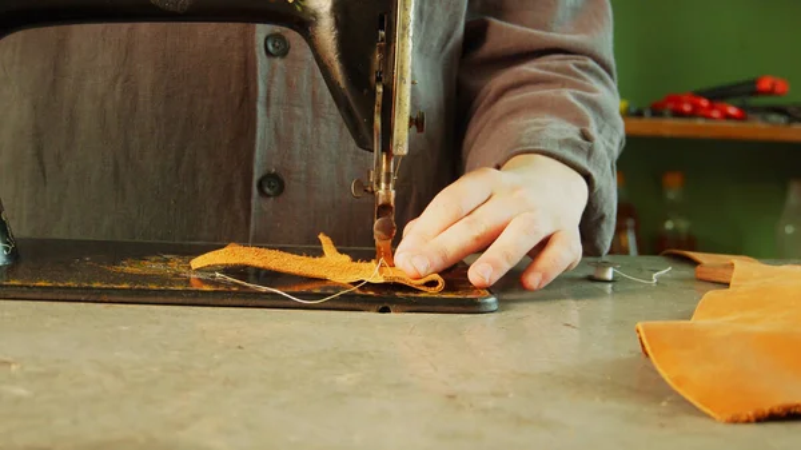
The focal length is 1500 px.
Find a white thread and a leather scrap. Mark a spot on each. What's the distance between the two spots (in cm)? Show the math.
White thread: pixel (295, 298), depth ≈ 101.8 cm
Leather scrap: pixel (315, 266), depth ≈ 109.8 cm
Difference in the image plane ≈ 2.2 cm
Depth difference = 109.8 - 101.8 = 8.0 cm
Straight-line distance = √(difference in the image plane² + depth difference²) = √(2.2² + 8.0²) = 8.3 cm
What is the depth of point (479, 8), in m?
1.50
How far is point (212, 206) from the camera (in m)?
1.43
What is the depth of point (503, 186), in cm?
115.6
